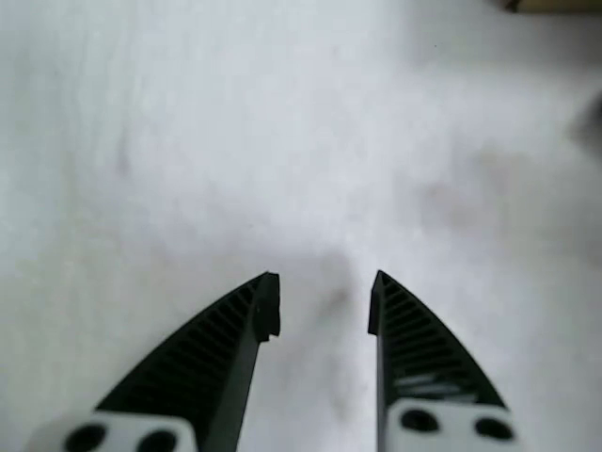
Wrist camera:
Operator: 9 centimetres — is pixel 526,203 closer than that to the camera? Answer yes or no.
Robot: no
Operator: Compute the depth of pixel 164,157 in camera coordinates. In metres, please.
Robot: 0.140
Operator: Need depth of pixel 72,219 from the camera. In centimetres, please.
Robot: 14.0
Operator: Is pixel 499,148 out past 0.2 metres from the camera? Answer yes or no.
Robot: no
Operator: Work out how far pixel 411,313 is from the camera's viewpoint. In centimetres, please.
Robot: 10.7
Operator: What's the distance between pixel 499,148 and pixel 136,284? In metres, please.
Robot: 0.123
